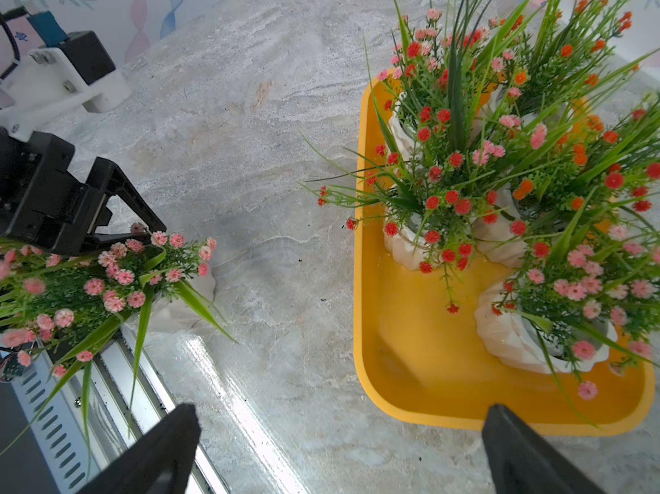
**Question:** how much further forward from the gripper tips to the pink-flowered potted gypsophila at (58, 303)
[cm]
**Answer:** 10.0

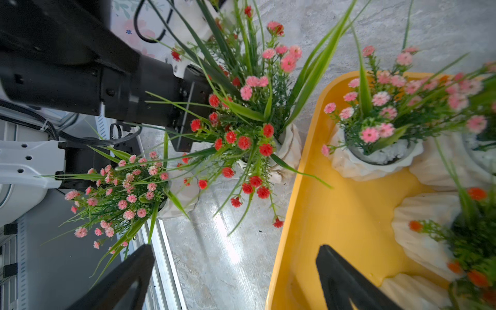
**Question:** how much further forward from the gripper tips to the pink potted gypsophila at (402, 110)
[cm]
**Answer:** 7.0

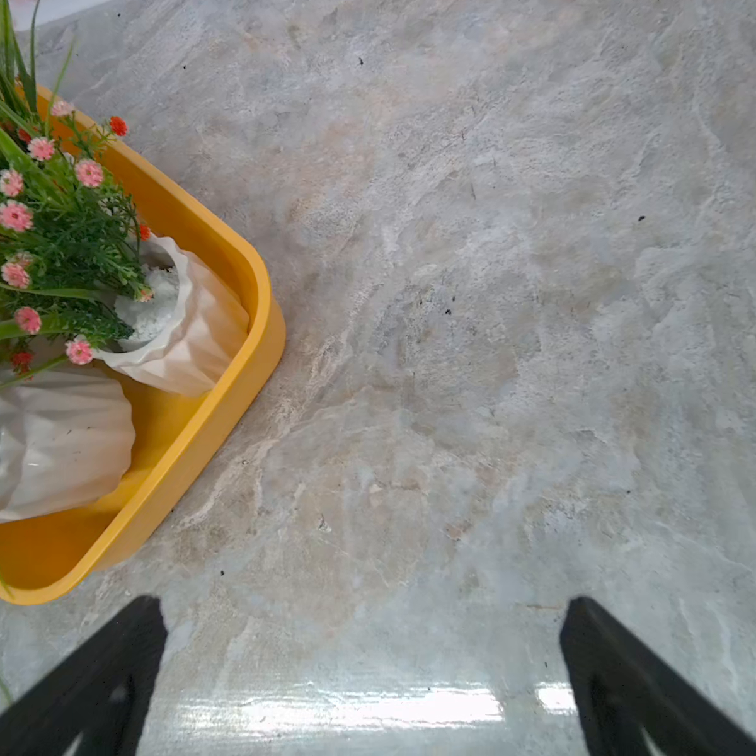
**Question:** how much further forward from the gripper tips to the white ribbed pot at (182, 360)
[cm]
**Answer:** 20.2

